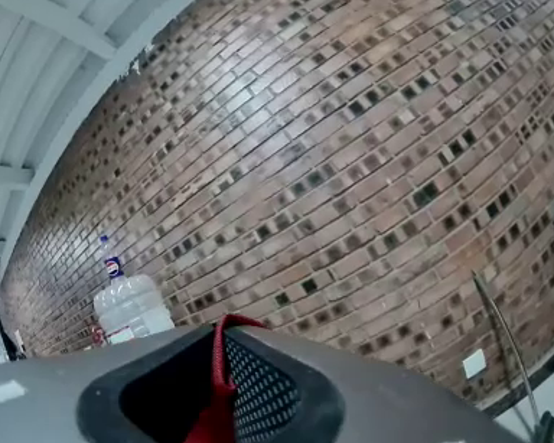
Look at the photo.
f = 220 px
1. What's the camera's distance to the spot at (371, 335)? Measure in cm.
72.5 cm.
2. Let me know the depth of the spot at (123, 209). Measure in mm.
Approximately 925 mm.
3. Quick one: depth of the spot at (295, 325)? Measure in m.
It's about 0.774 m away.
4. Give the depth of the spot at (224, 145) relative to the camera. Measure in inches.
Depth: 32.1 in.
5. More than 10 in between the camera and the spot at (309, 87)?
yes
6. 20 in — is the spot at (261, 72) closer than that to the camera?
no
